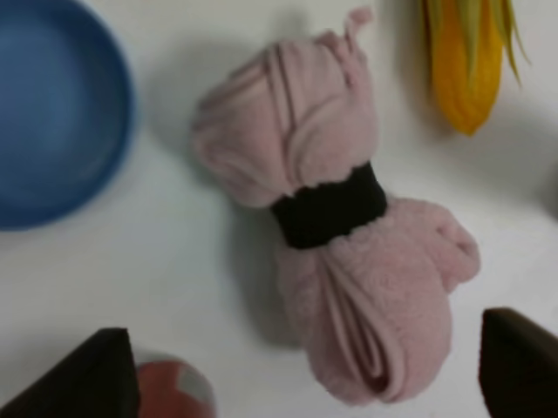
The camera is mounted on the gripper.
camera to the towel at [331, 236] distance pls
[metres] Number only.
Answer: 0.236
How far away does the surface at [21, 166] sit from the point where this was shot? [metres] Number only.
Answer: 0.266
How far does the surface at [226, 262] lie from the point of view of this shot? [metres] Number only.
Answer: 0.291
The surface at [157, 326] — depth? [metres] Number only.
Answer: 0.286
Work out whether the surface at [371, 240] or the surface at [76, 178] is the more distant one.
Answer: surface at [76, 178]
